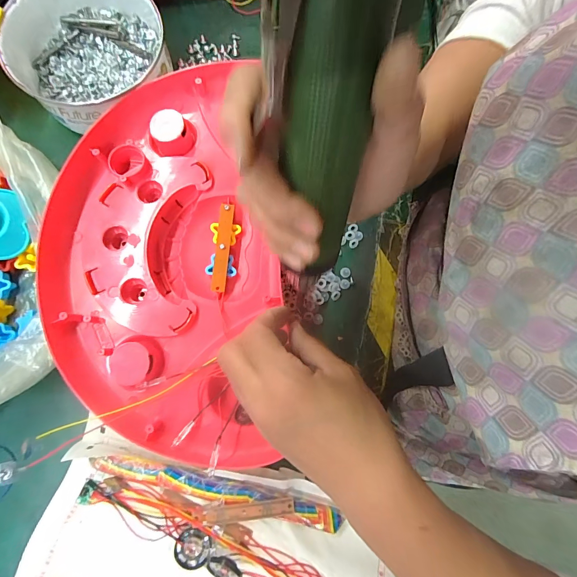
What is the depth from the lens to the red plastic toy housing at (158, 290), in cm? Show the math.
Opposite edges: (145, 83), (235, 469)
Real span across the line of sight ~ 34.4 cm
Span in the image = sqrt((235 - 145)**2 + (469 - 83)**2) = 396 px
Focal length ~ 320 px
Distance = focal length * real span / span in the image = 320 * 34.4 / 396 = 27.8 cm
